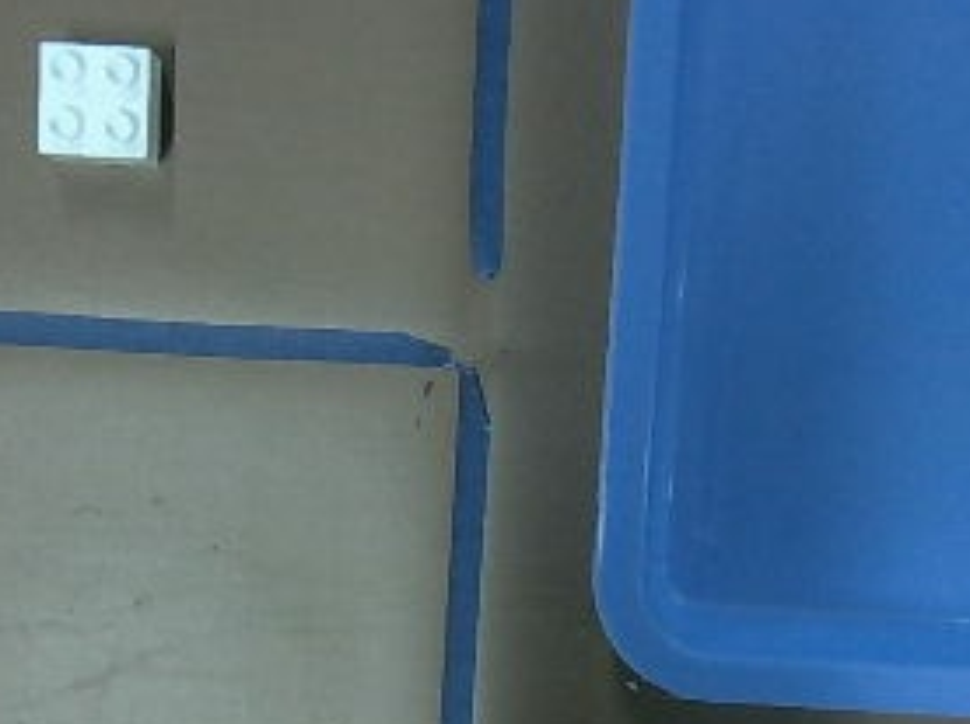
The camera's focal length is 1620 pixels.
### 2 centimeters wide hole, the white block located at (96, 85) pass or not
no

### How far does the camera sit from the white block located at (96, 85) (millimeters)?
472

